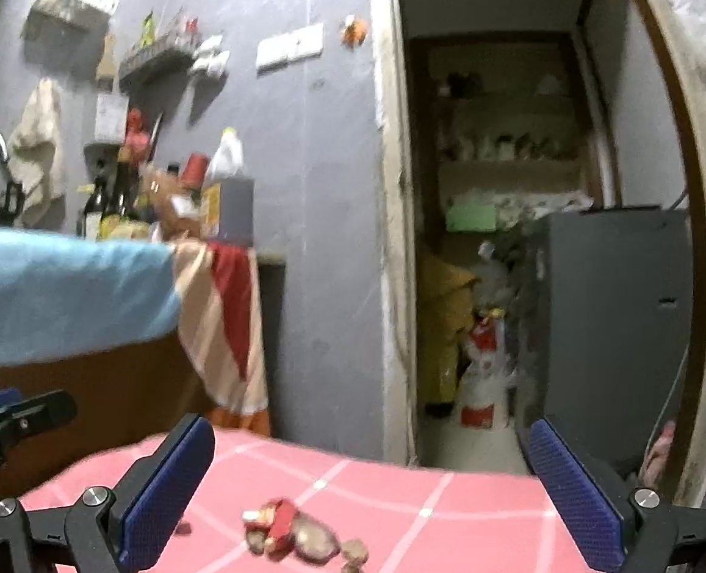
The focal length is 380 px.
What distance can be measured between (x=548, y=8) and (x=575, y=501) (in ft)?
7.477

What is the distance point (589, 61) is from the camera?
142.5 cm

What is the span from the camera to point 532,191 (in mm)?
1750

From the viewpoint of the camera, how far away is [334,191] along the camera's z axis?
2.415 feet

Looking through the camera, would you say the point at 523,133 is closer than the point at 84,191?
No

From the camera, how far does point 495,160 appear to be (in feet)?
5.896

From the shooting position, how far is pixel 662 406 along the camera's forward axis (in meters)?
0.800

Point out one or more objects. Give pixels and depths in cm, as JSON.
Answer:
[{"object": "red wrapper", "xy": [276, 523], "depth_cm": 23.4}]

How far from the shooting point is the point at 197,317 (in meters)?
0.514

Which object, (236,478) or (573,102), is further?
(573,102)

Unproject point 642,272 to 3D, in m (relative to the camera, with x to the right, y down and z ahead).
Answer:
(0.819, -0.052, 0.834)

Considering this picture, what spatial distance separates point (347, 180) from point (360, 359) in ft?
1.172

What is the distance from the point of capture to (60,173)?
2.294 ft

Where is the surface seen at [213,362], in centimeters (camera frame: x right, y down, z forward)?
(-21.5, 11.4, 54.0)

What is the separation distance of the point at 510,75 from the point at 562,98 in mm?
320

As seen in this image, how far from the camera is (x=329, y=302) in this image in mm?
749

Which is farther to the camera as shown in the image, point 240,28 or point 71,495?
point 240,28

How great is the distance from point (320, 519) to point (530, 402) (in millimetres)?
1089
